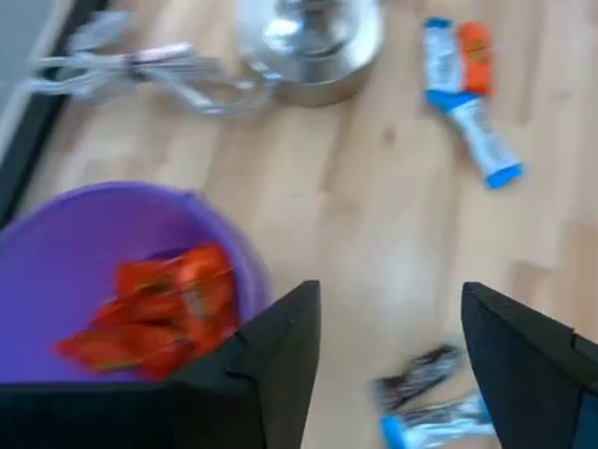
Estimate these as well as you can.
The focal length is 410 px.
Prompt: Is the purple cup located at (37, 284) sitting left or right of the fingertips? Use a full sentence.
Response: To bring the tool in line with the purple cup located at (37, 284), nudge it left.

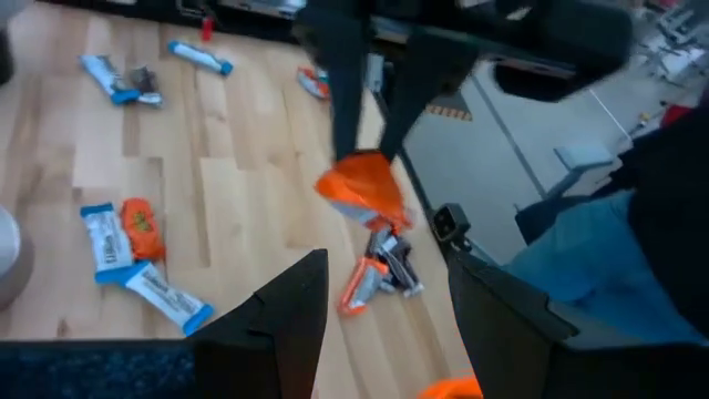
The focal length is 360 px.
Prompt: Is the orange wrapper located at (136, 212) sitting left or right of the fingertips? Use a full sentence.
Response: To bring the tool in line with the orange wrapper located at (136, 212), nudge it left.

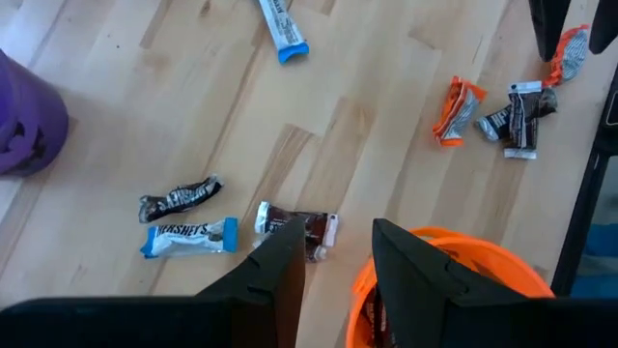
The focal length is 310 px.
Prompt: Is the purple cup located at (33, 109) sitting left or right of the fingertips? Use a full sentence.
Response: To bring the tool in line with the purple cup located at (33, 109), nudge it left.

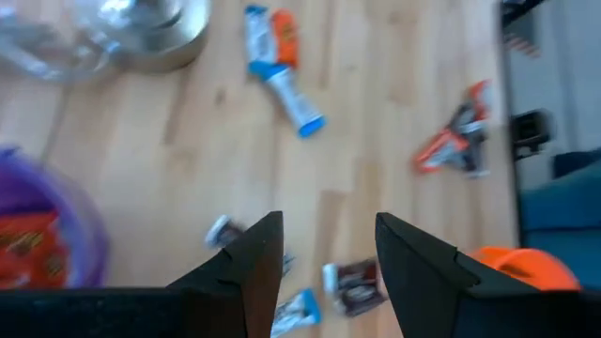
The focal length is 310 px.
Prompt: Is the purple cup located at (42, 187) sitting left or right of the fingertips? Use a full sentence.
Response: To bring the tool in line with the purple cup located at (42, 187), nudge it left.

